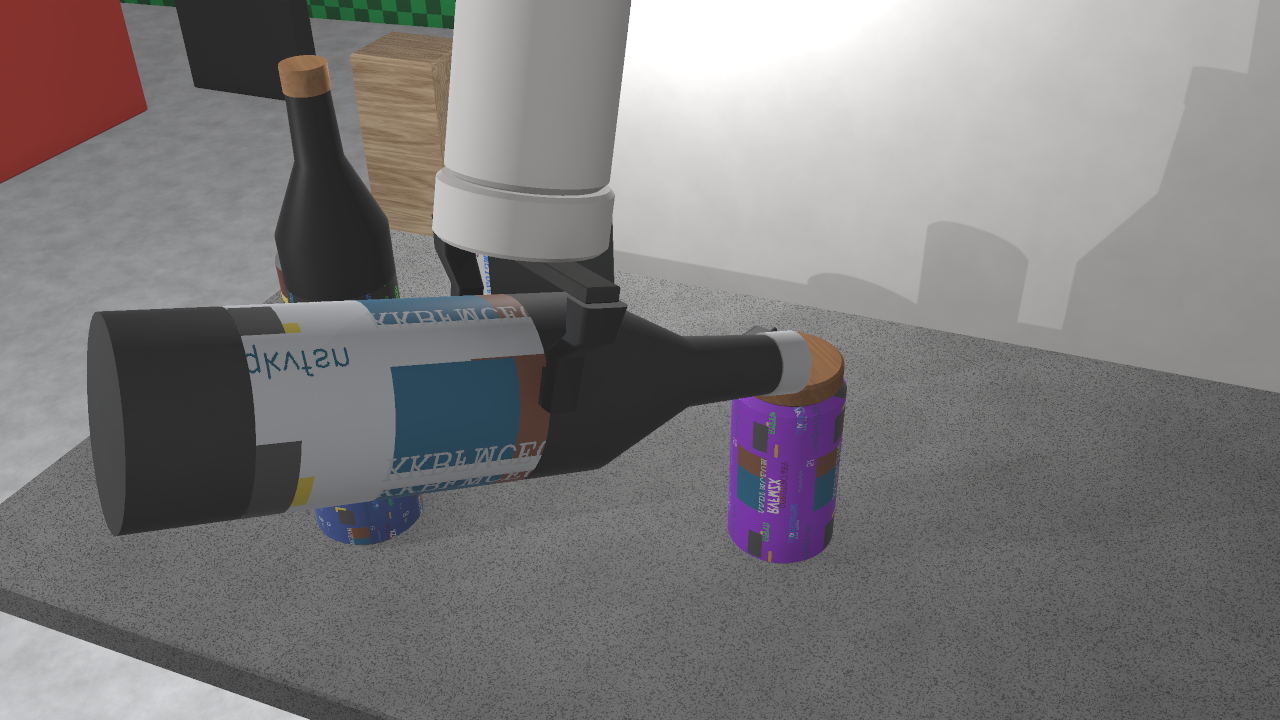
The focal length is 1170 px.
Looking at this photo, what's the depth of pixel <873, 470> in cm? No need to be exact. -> around 86 cm
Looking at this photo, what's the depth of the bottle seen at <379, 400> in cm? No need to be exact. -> around 41 cm
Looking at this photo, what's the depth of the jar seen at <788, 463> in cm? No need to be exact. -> around 73 cm
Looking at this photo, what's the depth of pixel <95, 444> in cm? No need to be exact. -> around 42 cm
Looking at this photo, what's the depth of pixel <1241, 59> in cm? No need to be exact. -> around 105 cm
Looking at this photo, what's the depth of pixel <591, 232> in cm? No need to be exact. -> around 43 cm
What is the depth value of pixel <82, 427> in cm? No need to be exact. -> around 202 cm
